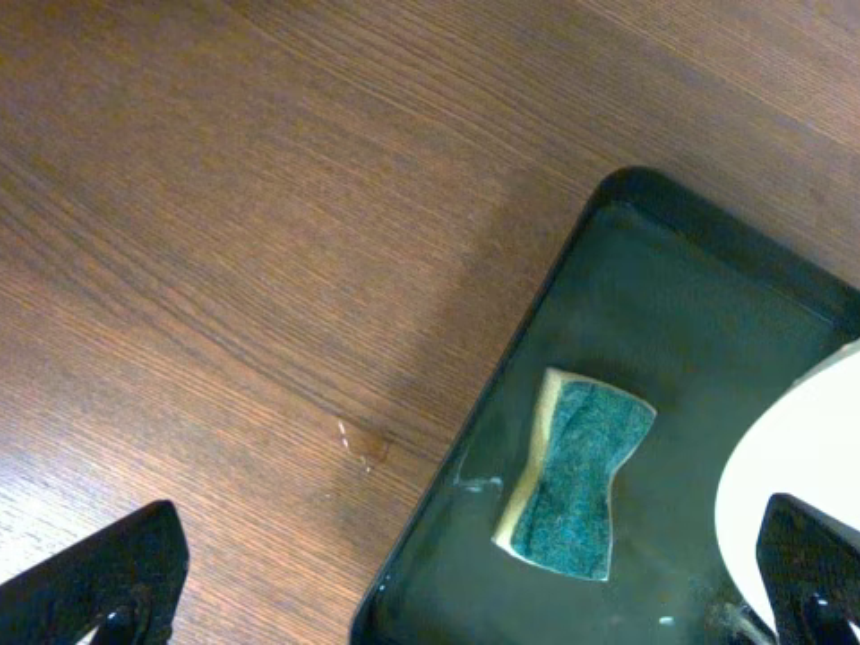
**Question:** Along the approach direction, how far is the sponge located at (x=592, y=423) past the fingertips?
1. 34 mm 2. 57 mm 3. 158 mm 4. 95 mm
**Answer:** 3

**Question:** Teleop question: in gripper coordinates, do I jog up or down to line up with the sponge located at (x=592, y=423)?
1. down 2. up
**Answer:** 1

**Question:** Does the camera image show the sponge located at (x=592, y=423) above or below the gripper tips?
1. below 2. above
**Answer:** 2

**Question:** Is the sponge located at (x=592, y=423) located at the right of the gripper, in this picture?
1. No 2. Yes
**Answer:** 2

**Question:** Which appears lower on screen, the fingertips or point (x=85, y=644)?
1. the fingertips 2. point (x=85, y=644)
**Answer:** 2

